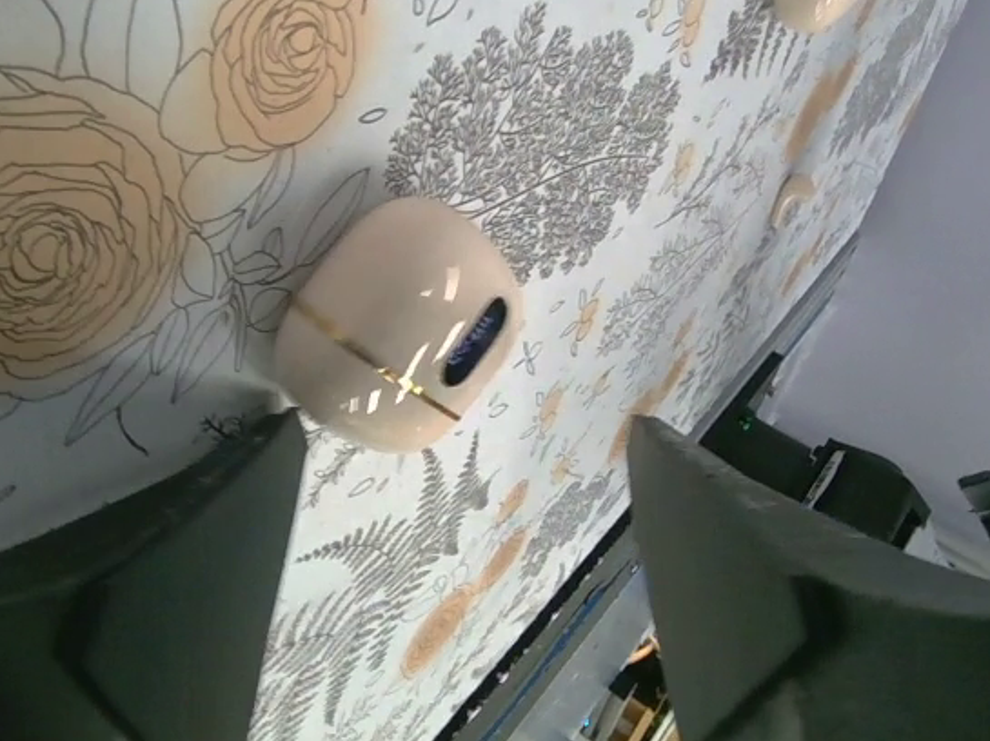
Question: Report the depth value at the charging case at <398, 333>. Answer in inches. Roughly is fine.
Answer: 5 in.

